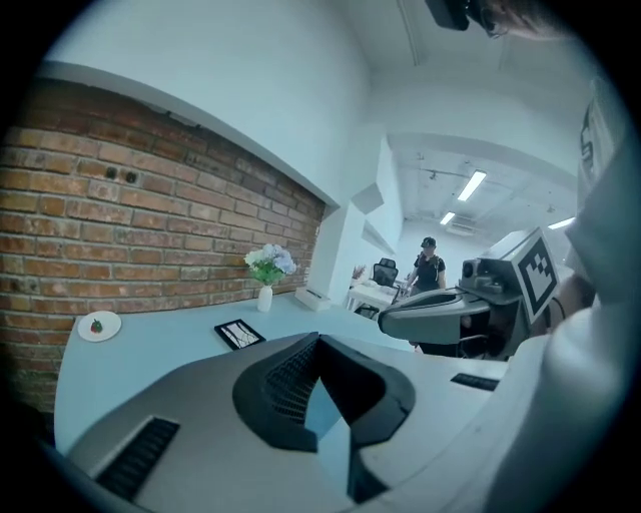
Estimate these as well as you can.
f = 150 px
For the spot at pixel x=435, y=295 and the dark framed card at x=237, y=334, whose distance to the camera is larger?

The dark framed card at x=237, y=334

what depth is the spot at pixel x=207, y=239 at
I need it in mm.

504 mm

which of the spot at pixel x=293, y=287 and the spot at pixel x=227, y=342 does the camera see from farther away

The spot at pixel x=293, y=287

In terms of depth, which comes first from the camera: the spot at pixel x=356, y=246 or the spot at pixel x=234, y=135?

The spot at pixel x=234, y=135

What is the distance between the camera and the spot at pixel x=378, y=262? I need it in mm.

3440 mm

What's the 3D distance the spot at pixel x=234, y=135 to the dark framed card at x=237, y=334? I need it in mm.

669 mm

